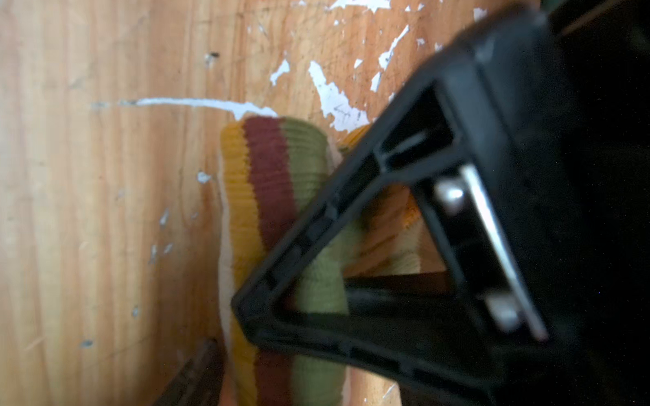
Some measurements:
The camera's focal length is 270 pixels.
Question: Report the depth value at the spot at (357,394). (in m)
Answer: 0.154

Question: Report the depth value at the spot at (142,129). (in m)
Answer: 0.074

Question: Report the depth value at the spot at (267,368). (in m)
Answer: 0.079

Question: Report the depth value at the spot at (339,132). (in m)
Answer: 0.120

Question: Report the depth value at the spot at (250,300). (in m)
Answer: 0.074

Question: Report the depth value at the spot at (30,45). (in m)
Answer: 0.058

